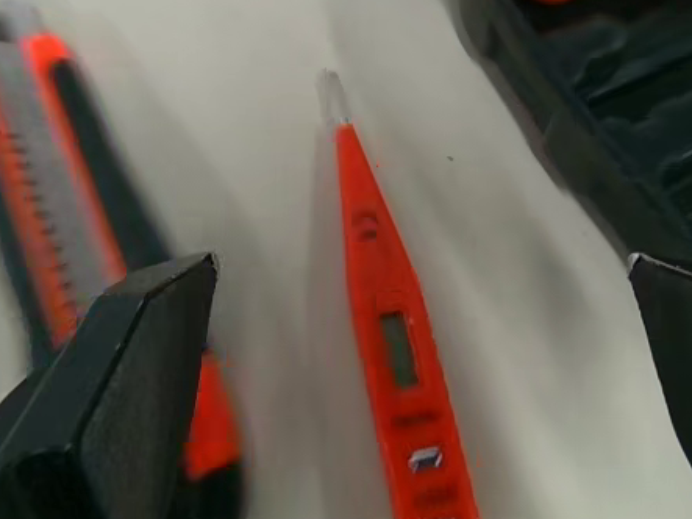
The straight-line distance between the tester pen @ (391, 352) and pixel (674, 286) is 6.1 centimeters.
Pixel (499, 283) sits 14.8 centimeters from the camera.
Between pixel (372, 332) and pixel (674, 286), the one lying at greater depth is pixel (372, 332).
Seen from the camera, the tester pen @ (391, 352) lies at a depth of 13.4 centimeters.
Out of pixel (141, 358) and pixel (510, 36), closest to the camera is pixel (141, 358).
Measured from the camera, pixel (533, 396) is 14.1 centimeters away.
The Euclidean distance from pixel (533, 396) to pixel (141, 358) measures 9.8 centimeters.
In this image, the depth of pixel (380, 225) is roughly 14.5 centimeters.
